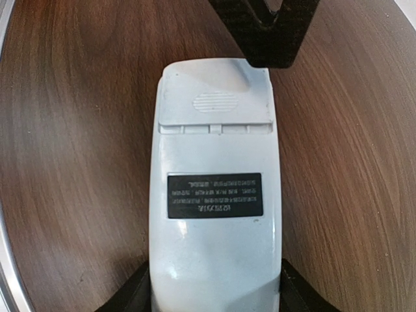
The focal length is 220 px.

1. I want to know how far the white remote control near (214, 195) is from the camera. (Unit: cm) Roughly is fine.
8cm
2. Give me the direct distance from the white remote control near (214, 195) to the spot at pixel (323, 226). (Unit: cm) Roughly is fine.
9cm
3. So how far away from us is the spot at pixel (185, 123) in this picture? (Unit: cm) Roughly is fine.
9cm
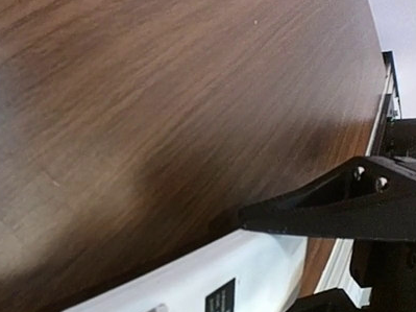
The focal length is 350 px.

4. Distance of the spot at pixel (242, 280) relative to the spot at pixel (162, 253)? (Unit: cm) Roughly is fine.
3cm
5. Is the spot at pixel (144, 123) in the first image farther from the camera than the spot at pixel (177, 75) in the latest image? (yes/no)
no
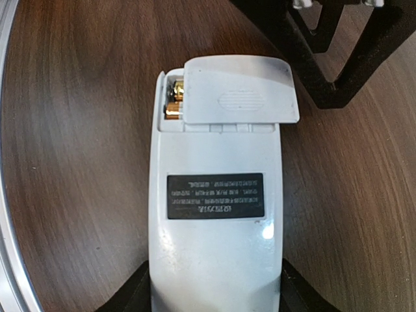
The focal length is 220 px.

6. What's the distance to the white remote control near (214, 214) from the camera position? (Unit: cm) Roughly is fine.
8cm
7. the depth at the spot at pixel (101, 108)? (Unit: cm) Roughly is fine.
11cm
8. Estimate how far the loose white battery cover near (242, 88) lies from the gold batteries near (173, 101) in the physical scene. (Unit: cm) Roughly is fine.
3cm
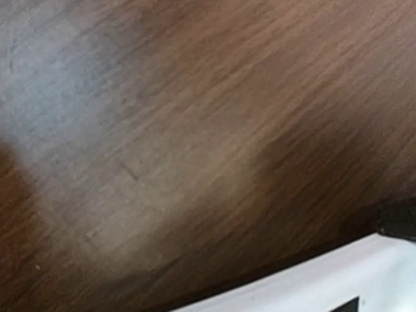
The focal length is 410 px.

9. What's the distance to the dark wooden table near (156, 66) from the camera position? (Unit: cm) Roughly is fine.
10cm
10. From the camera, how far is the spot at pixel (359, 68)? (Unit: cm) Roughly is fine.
14cm
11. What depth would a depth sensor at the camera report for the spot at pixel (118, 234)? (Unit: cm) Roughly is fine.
10cm
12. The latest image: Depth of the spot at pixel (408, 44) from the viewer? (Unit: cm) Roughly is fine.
15cm
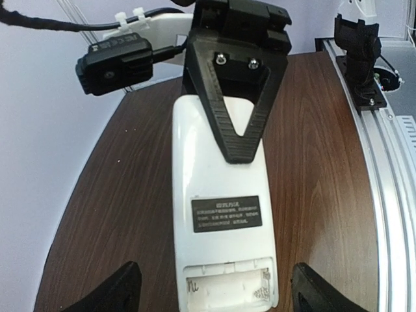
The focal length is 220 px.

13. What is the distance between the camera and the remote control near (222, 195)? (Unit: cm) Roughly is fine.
11cm
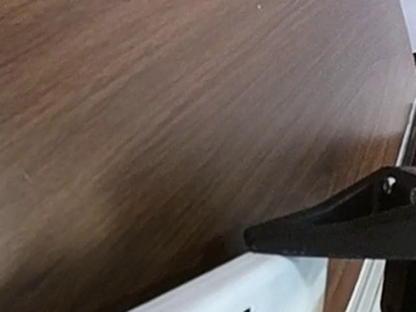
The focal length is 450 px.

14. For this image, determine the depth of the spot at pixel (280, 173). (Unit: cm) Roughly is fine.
21cm
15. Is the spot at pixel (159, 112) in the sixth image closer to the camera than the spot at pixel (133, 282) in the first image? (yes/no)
no
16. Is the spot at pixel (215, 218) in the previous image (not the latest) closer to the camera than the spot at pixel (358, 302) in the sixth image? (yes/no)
yes
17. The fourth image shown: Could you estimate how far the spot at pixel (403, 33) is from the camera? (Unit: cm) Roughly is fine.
15cm
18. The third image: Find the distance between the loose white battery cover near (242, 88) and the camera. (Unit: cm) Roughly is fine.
9cm
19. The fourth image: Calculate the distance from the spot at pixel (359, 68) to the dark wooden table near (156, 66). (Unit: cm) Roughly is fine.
8cm
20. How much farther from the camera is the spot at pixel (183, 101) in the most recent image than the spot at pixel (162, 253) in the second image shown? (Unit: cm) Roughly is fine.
3cm
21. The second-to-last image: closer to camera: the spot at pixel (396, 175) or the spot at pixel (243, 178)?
the spot at pixel (243, 178)
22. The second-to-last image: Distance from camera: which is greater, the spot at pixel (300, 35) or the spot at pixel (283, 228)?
the spot at pixel (300, 35)
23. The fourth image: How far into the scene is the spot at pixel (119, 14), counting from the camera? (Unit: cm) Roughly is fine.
10cm
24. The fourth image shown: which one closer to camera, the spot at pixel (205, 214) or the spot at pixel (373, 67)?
the spot at pixel (205, 214)
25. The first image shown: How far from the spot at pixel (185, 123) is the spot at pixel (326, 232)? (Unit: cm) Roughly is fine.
11cm
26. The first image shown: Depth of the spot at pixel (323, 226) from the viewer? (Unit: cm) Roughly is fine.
12cm
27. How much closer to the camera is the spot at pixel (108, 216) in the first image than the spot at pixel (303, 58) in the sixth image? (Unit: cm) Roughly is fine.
15cm
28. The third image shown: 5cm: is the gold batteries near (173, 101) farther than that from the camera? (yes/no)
yes
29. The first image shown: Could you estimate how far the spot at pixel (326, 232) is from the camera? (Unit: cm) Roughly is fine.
12cm
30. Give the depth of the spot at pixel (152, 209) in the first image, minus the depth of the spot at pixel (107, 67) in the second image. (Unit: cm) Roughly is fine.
-3cm
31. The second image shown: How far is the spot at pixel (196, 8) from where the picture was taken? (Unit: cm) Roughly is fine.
15cm
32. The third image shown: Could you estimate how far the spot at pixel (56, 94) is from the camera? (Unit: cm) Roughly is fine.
10cm
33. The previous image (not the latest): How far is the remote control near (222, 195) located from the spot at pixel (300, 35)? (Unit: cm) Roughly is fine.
62cm
